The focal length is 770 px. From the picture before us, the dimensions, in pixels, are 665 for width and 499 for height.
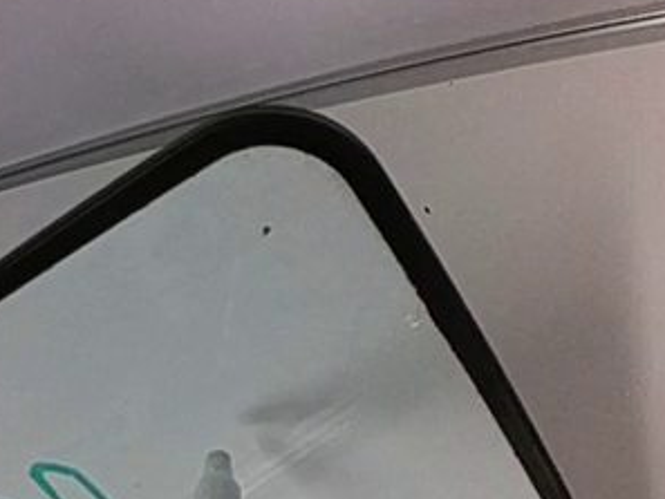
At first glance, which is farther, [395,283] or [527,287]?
[527,287]

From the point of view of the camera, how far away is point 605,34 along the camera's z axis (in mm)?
422

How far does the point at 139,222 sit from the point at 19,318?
3.3 cm

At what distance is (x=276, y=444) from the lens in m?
0.157

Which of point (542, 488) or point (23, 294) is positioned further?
point (542, 488)

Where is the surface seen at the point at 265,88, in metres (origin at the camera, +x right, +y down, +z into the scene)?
(-0.050, -0.124, 0.586)

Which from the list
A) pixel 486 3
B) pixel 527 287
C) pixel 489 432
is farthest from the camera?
pixel 486 3

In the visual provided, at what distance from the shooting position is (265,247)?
0.446 feet

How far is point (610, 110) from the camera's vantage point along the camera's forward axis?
379 mm

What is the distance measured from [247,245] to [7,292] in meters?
0.047

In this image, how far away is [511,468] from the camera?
0.538ft

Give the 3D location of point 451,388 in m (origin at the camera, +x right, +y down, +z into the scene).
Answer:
(0.024, 0.028, 0.153)

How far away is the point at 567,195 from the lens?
361 mm

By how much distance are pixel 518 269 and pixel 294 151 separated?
24.2cm

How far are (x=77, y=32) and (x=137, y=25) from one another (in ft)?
0.192

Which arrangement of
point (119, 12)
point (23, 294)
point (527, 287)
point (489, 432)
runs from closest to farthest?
point (23, 294)
point (489, 432)
point (527, 287)
point (119, 12)

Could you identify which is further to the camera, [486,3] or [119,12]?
[119,12]

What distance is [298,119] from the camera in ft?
0.416

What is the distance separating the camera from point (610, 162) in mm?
360

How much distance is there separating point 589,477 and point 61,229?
0.225m

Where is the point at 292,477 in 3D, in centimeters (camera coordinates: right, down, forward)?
(-0.8, 4.9, 16.2)

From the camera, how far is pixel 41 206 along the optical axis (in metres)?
0.628

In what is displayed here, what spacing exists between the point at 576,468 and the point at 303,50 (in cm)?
36.7
